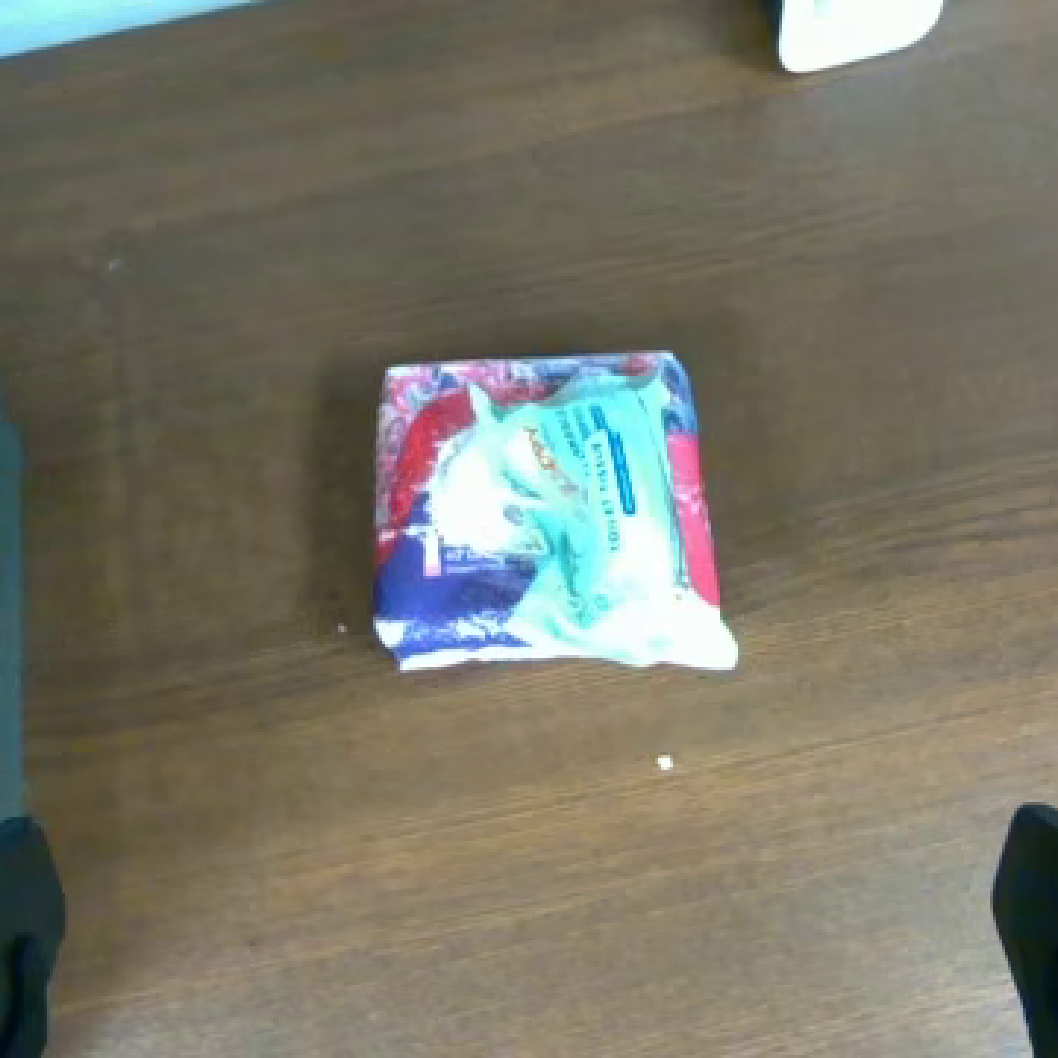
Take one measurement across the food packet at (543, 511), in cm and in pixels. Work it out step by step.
Physical span ≈ 13.1 cm
Edges: (377, 511), (706, 511)
Apparent span = 706 - 377 = 329 px
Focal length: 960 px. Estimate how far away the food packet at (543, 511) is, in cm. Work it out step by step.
Depth = focal length × physical span / apparent span = 960 × 13.1 / 329 = 38.2 cm
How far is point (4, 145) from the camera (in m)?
0.534
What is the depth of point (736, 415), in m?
0.446
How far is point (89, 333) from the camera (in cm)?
48.7
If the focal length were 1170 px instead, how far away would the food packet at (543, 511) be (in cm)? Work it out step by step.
Depth = focal length × physical span / apparent span = 1170 × 13.1 / 329 = 46.6 cm
